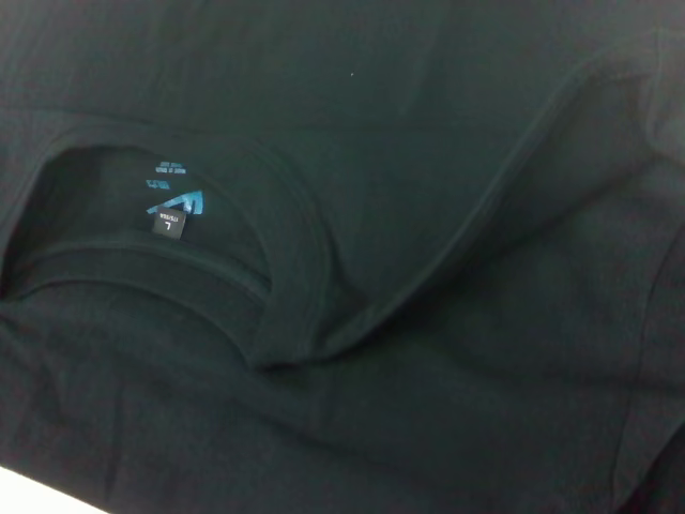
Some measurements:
Checking: how far is the blue printed neck label near column 172, row 193 from the small black size tag near column 172, row 225? Reply in plain English.
Answer: The small black size tag near column 172, row 225 lies at a distance from the blue printed neck label near column 172, row 193 of about 0.7 inches.
What distance is pixel column 416, row 163 from the camera at? Reply in plain English.
Answer: From the viewpoint of this photo, pixel column 416, row 163 is 10.9 inches away.
Estimate the distance from the camera to the blue printed neck label near column 172, row 193. Reply in plain English.
Answer: The distance from the camera to the blue printed neck label near column 172, row 193 comes out to 12.8 inches.
Does the gap between the lens and pixel column 453, row 116 exceed 23 inches? (Y/N)
Answer: N.
Please report the distance between the lens and the small black size tag near column 172, row 225. Reply in plain English.
Answer: The picture puts the small black size tag near column 172, row 225 at a depth of 12.5 inches.
I want to know how far pixel column 303, row 117 is from the plain black fabric shirt near column 450, row 214. Reply in plain English.
Answer: The distance separating pixel column 303, row 117 and the plain black fabric shirt near column 450, row 214 is roughly 3.8 inches.
Distance of pixel column 303, row 227 from camera < 9 inches? (Y/N)
Answer: N.
